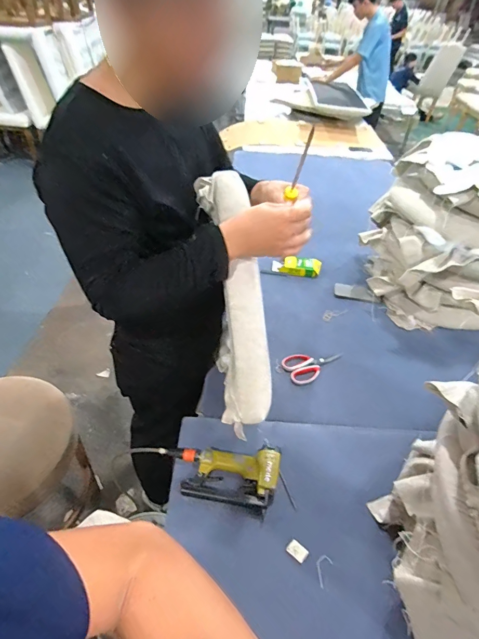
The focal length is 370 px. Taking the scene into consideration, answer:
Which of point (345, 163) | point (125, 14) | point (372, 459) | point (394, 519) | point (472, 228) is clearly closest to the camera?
point (125, 14)

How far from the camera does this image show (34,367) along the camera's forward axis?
1987 mm

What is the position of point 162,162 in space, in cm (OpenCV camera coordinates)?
(-14.1, -28.7, 68.4)

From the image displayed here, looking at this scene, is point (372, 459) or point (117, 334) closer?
point (372, 459)

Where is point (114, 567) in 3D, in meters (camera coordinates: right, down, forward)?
(-0.087, 0.172, 0.260)

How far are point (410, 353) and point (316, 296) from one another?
359 mm

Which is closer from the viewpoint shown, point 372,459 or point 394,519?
point 394,519

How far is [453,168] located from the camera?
41.68 inches

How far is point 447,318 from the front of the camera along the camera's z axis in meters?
1.202

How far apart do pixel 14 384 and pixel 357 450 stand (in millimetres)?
1033

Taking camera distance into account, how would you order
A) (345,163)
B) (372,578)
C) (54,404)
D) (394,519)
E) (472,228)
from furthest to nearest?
1. (345,163)
2. (54,404)
3. (472,228)
4. (394,519)
5. (372,578)

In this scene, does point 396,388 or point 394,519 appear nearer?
point 394,519

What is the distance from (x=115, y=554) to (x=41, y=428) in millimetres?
968

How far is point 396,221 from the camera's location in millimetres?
1188

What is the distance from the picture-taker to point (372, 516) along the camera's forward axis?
764mm

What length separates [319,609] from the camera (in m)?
0.662

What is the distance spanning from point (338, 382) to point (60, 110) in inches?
34.59

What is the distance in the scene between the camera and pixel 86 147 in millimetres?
608

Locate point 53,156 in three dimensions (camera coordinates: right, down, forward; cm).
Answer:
(-29.8, -26.2, 60.1)

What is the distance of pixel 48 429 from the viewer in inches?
42.79

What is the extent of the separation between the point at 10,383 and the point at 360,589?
3.622 feet

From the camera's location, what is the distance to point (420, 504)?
0.675m

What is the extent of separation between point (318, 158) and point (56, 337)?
2.056 meters
